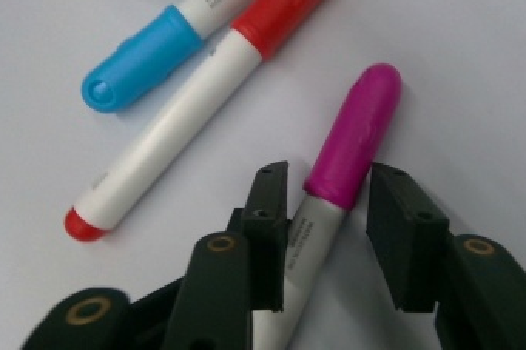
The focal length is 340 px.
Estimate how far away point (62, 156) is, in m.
0.13
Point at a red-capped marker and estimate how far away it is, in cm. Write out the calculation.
Location: (281, 6)
Endpoints: (181, 88), (210, 115)
Apparent span = √((210 - 181)² + (115 - 88)²) = 40 px
Actual span ≈ 1.3 cm
Depth = focal length × actual span / apparent span = 340 × 1.3 / 40 = 11.1 cm
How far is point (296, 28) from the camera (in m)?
0.12
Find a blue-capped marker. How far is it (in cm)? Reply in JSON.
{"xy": [153, 51], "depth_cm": 11.9}
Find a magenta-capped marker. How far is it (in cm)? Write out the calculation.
Location: (333, 182)
Endpoints: (327, 199), (386, 64)
Apparent span = √((386 - 327)² + (199 - 64)²) = 147 px
Actual span ≈ 4.8 cm
Depth = focal length × actual span / apparent span = 340 × 4.8 / 147 = 11.1 cm
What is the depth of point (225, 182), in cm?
11.9
